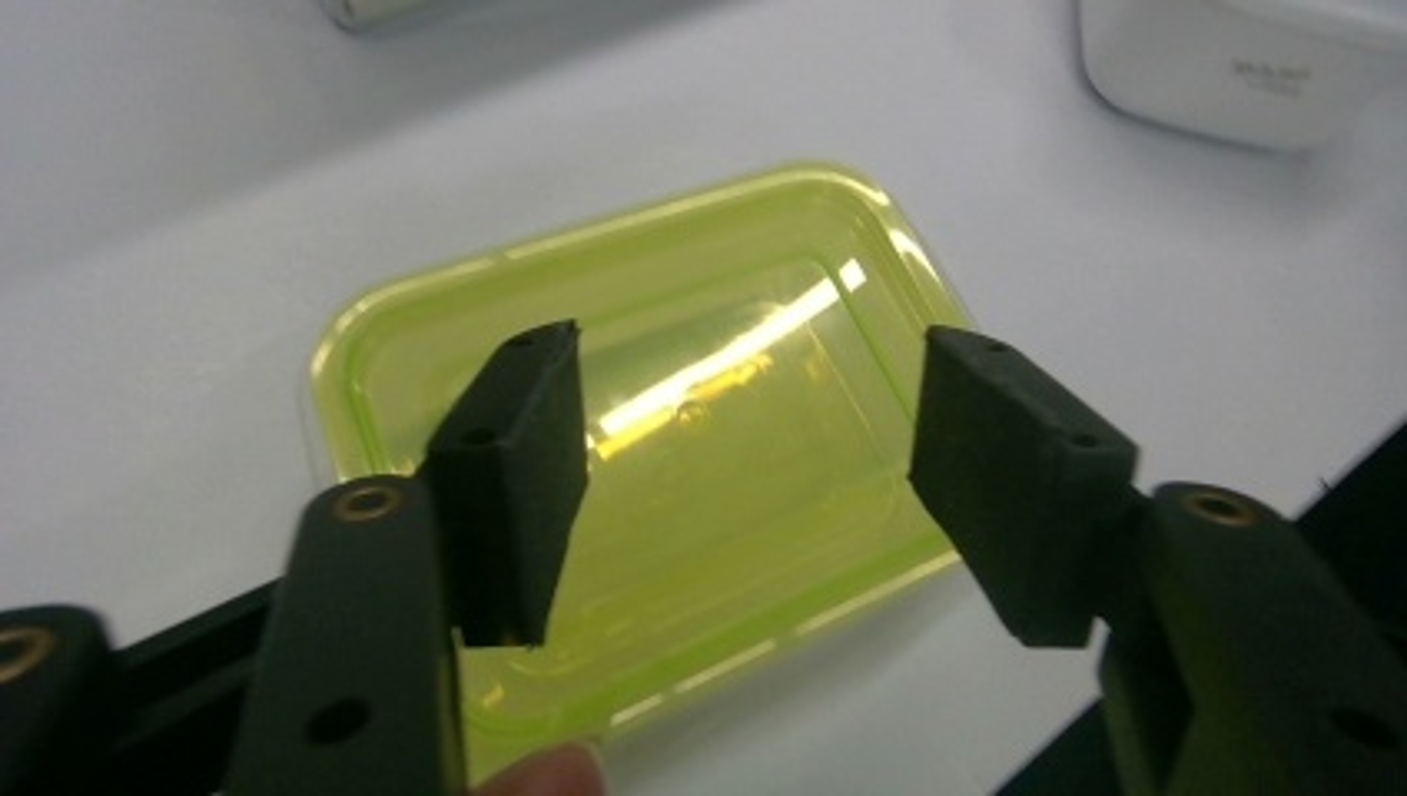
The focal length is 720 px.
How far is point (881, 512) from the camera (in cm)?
21.3
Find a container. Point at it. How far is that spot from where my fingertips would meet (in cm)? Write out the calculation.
Where the fingertips would meet: at (735, 367), depth ≈ 10.8 cm
Container: at (754, 296), depth ≈ 23.3 cm
Forward = object depth - fingertip depth = 23.3 - 10.8 = 12.5 cm
Right of the fingertips ≈ 1.2 cm
Down from the fingertips ≈ -2.8 cm
Distance = sqrt(forward^2 + right^2 + down^2) = sqrt(12.5^2 + 1.2^2 + (-2.8)^2) = 12.9 cm
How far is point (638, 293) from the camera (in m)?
0.227
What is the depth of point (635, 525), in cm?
20.1
